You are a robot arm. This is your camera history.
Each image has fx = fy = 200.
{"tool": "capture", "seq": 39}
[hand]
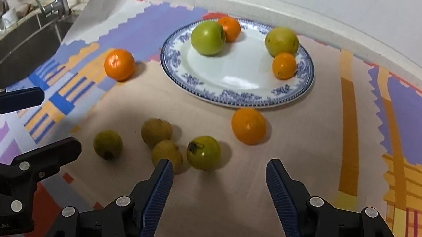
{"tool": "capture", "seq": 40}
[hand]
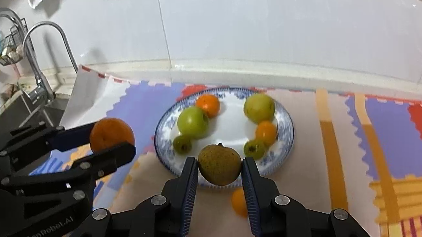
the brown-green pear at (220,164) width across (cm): 2.7
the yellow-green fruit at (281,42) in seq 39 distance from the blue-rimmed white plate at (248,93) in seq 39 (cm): 9.5
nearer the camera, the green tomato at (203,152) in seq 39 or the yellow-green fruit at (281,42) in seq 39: green tomato
